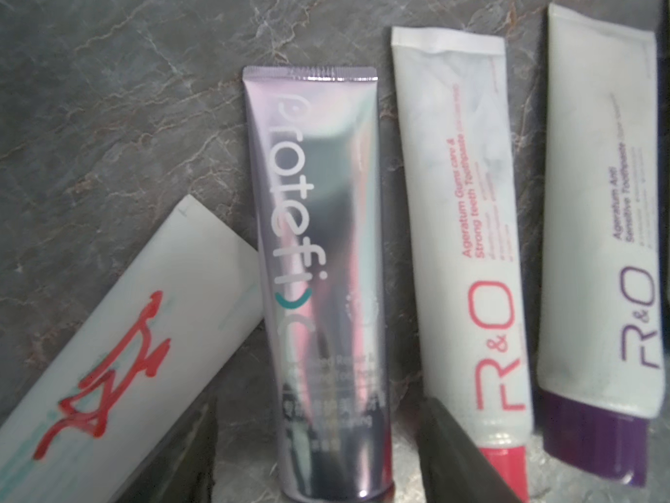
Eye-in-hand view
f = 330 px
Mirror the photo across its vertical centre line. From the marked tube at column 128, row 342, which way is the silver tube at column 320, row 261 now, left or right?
left
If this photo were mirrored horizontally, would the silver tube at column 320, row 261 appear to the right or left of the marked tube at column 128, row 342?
left
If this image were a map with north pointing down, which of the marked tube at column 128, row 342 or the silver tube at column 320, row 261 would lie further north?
the marked tube
